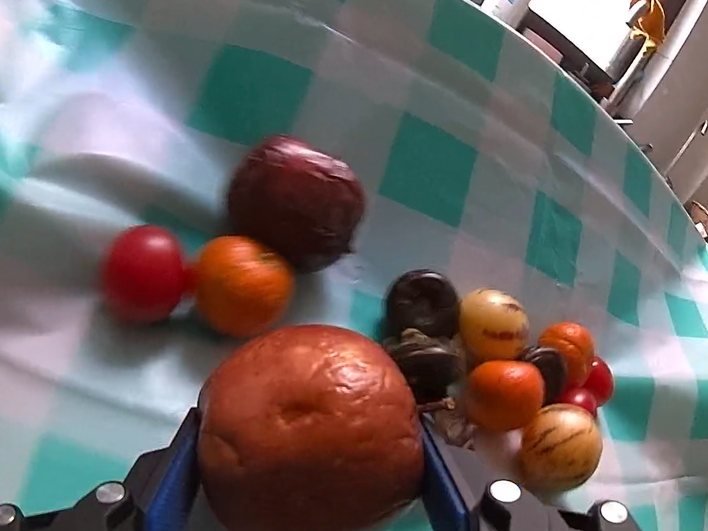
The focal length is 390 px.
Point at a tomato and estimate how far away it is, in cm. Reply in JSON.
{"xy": [142, 274], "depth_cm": 13.3}
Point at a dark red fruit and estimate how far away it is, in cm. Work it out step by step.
Position in the image: (296, 204)
Edges: (233, 172), (355, 234)
Span in the image = √((355 - 233)² + (234 - 172)²) = 137 px
Real span ≈ 5.8 cm
Distance from the camera = focal length · real span / span in the image = 390 · 5.8 / 137 = 16.5 cm
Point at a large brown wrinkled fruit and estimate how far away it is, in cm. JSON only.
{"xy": [312, 434], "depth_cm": 8.1}
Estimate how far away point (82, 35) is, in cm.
15.0
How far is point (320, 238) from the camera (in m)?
0.160
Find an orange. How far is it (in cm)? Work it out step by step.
Position in the image: (242, 284)
Edges: (193, 265), (285, 310)
Span in the image = √((285 - 193)² + (310 - 265)²) = 102 px
Real span ≈ 4.0 cm
Distance from the camera = focal length · real span / span in the image = 390 · 4.0 / 102 = 15.3 cm
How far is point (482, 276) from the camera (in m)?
0.225
